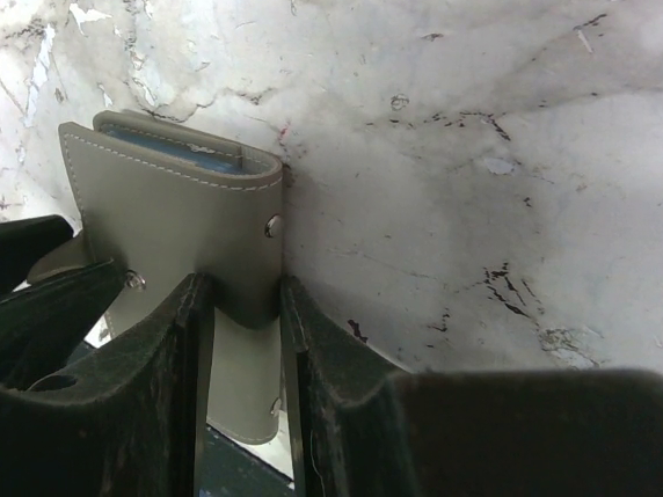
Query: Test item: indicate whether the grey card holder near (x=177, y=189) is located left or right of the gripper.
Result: left
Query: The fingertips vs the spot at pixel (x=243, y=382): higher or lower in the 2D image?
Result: higher
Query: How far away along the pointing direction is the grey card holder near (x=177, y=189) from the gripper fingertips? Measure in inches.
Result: 0.5
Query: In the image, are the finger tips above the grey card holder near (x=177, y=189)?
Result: no
